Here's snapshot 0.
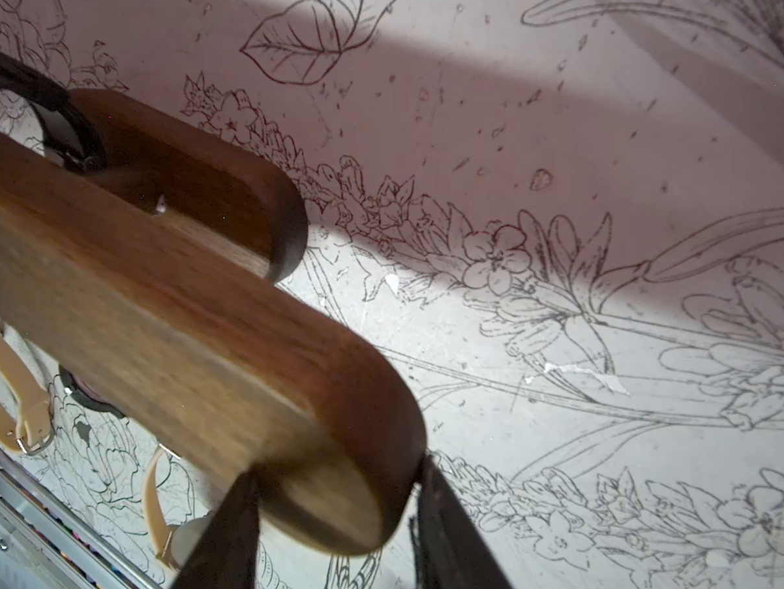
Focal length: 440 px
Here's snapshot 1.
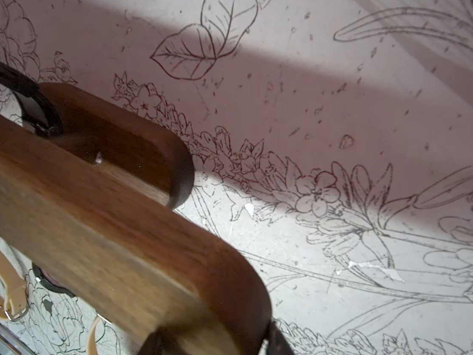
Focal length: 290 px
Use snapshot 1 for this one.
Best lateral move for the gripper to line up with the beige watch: left.
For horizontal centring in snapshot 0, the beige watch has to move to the right.
